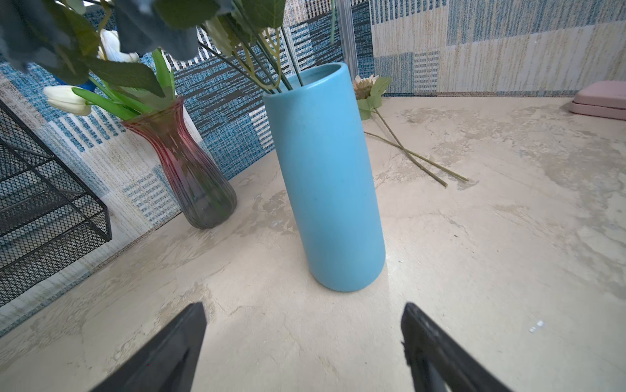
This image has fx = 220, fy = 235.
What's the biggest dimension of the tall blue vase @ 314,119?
22.2 centimeters, roughly.
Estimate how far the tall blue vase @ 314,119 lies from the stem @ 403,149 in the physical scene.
It's about 35.0 centimeters.
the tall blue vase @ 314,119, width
Looks like 7.9 centimeters.
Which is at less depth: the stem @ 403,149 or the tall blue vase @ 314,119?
It looks like the tall blue vase is nearer.
